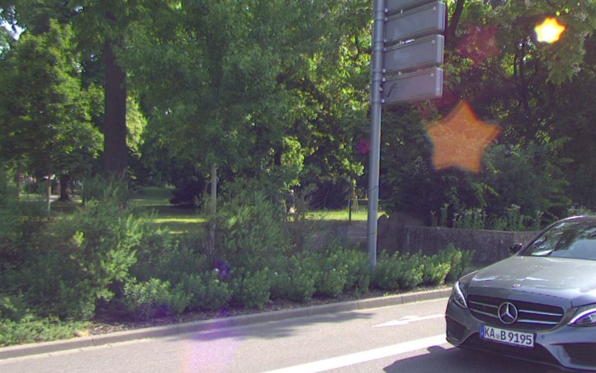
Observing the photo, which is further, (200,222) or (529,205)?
(529,205)

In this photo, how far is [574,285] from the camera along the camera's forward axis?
5.16m

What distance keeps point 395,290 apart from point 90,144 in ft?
70.2

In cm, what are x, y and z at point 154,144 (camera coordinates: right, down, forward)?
(-283, -80, 1180)

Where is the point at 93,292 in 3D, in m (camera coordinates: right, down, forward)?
(-2.36, 1.19, 6.88)

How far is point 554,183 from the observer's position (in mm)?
18939

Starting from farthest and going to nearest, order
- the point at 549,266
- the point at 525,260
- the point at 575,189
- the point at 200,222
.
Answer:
the point at 575,189, the point at 200,222, the point at 525,260, the point at 549,266

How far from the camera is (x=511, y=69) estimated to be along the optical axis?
30891 millimetres

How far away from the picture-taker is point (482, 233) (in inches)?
537

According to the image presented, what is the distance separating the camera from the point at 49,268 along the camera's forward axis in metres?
6.91

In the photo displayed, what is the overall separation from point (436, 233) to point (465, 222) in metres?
0.92

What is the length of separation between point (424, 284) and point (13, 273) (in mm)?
6574

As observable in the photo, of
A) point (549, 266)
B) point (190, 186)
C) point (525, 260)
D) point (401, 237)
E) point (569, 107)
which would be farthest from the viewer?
point (190, 186)

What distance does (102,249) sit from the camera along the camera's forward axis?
6.90 m

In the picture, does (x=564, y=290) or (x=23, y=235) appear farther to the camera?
(x=23, y=235)

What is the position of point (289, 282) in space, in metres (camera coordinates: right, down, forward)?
(-0.13, 1.36, 8.77)

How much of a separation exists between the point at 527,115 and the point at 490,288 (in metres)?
19.2

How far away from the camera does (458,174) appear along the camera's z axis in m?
15.0

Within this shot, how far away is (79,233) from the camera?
6989 mm

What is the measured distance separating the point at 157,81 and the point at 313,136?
59.0ft

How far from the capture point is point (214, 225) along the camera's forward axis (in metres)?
8.44

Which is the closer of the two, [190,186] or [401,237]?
[401,237]

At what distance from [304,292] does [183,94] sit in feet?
11.4
